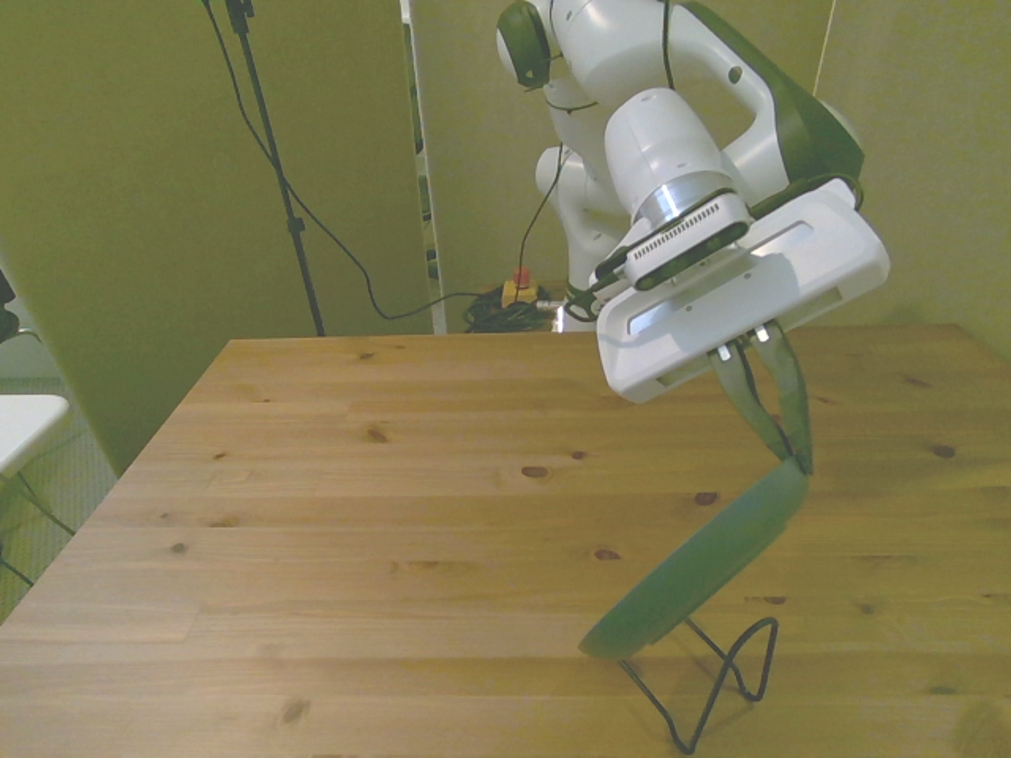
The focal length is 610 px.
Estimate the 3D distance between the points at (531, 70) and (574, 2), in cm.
16.0
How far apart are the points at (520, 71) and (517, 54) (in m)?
0.03
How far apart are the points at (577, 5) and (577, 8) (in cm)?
0.3
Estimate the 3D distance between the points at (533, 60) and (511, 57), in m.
0.03
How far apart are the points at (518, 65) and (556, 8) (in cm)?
14.3
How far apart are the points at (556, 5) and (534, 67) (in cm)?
13.6
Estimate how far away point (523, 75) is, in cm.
79.1
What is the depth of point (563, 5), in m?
0.63
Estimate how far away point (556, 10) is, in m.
0.64
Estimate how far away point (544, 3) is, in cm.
65.7
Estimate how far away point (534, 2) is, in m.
0.73
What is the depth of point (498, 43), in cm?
77.7
